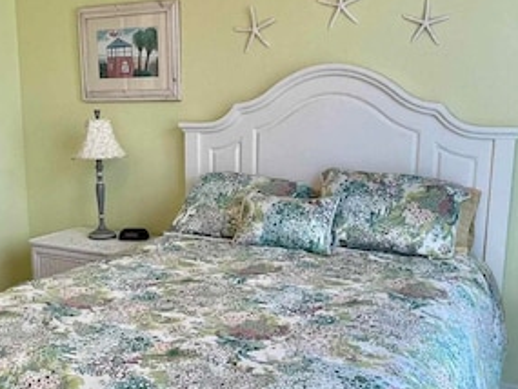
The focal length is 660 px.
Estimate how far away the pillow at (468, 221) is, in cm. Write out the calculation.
Edge pixels: (472, 188), (462, 254)
Actual size ≈ 28.4 cm
Size in the image = sqrt((472 - 462)^2 + (254 - 188)^2) = 67 px
Distance from the camera = focal length * actual size / size in the image = 660 * 28.4 / 67 = 279.8 cm
